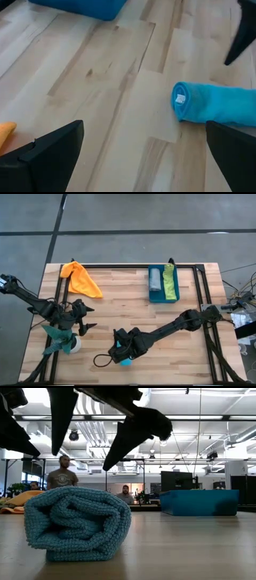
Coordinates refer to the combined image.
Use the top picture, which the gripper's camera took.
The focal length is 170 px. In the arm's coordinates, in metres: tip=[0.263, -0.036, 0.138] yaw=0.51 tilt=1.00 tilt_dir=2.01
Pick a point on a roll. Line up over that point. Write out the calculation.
Roll: pixel (224, 104)
Where the gripper would land: (125, 177)
Error right in the picture ≈ 0.137 m
Error up in the picture ≈ 0.092 m
Picture right, in the arm's axes = (cos(yaw), sin(yaw)) = (cos(0.51), sin(0.51)) = (0.873, 0.488)
Picture up, in the arm's axes = (-sin(yaw), cos(yaw)) = (-0.488, 0.873)
Move = error right · picture right + error up · picture up = 0.137 · (0.873, 0.488) + 0.092 · (-0.488, 0.873) = (0.075, 0.147) m
New position = tip + move = (0.263, -0.036) + (0.075, 0.147) = (0.338, 0.111) m
Length of the move = √(0.075² + 0.147²) = 0.165 m
Already lined up (within 0.02 m)? 0.165 ≥ 0.02, so no
